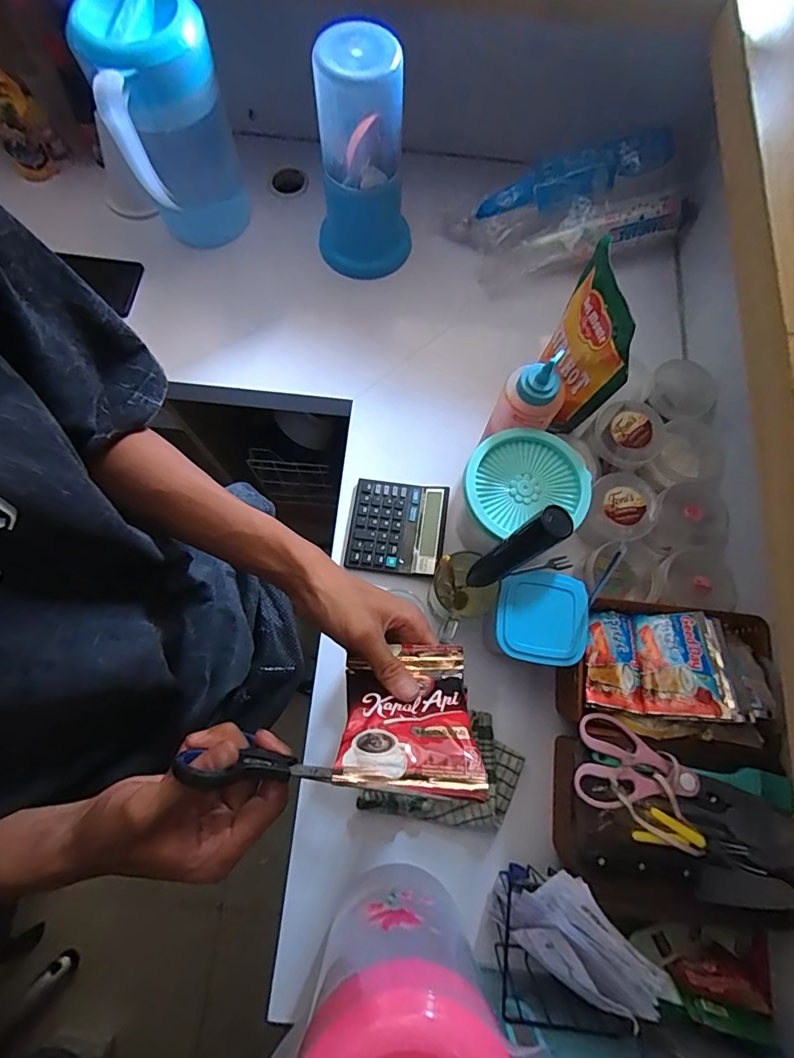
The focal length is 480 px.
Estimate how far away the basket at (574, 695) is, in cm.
53.4
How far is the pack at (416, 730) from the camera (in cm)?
32.2
